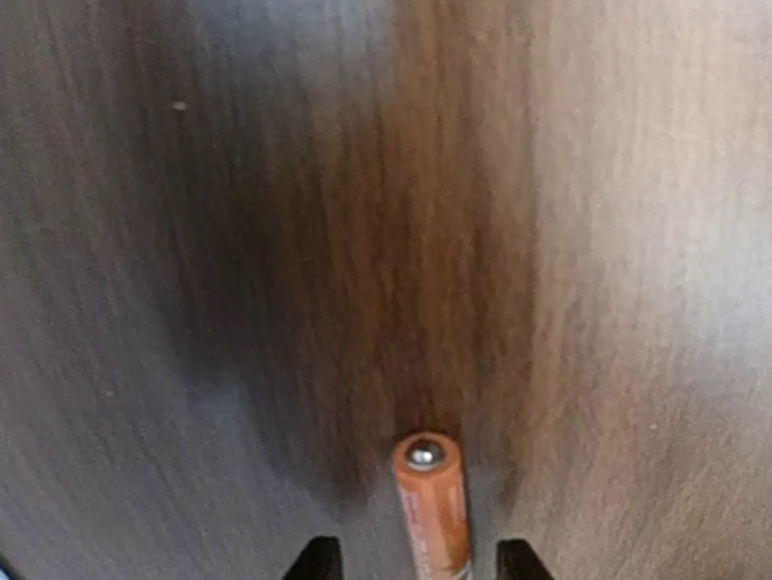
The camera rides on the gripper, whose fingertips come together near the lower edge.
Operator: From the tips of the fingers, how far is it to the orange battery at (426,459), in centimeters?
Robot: 2.1
